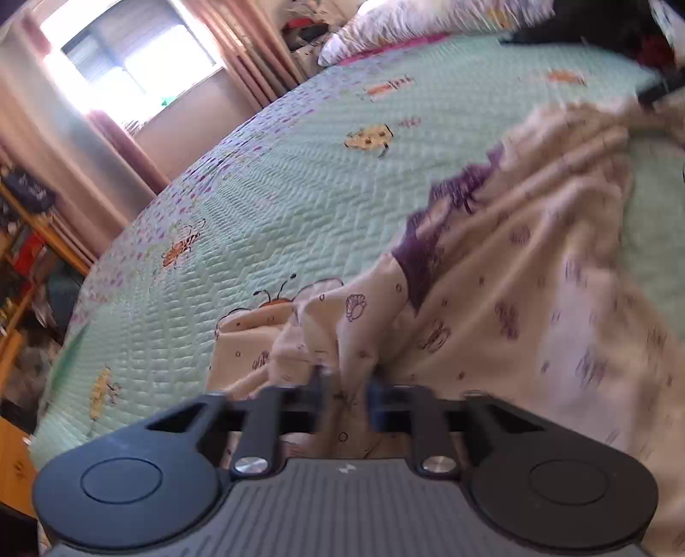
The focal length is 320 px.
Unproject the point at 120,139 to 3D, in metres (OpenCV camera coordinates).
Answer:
(-1.482, -1.029, 1.526)

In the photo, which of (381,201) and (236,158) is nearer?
(381,201)

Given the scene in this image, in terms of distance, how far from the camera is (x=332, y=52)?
125.9 centimetres

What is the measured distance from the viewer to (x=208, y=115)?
1.899m

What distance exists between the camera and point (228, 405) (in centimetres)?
8.9

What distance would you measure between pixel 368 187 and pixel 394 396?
0.297 meters

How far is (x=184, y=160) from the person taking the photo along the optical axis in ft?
6.367

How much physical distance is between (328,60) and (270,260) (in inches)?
59.87

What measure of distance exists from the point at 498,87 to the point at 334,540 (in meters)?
0.571

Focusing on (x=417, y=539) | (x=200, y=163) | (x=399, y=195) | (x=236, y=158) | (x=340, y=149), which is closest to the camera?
(x=417, y=539)

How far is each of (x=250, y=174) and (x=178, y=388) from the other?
1.591 ft

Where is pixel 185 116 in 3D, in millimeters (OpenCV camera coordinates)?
(-1150, -1279, 1817)

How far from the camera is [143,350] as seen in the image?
37.6 cm

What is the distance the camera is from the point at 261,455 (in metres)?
0.063

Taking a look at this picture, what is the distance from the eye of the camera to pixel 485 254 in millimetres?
164

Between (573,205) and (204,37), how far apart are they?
2.516 meters

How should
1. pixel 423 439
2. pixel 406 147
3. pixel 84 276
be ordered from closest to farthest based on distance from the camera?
pixel 423 439, pixel 406 147, pixel 84 276

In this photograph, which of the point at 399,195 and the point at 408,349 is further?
the point at 399,195

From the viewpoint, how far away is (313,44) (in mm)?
1692

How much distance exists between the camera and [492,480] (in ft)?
0.169

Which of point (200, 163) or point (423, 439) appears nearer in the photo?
point (423, 439)

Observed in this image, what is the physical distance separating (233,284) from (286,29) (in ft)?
7.724

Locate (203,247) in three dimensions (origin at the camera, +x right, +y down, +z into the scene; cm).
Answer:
(-23.7, -8.1, 49.0)
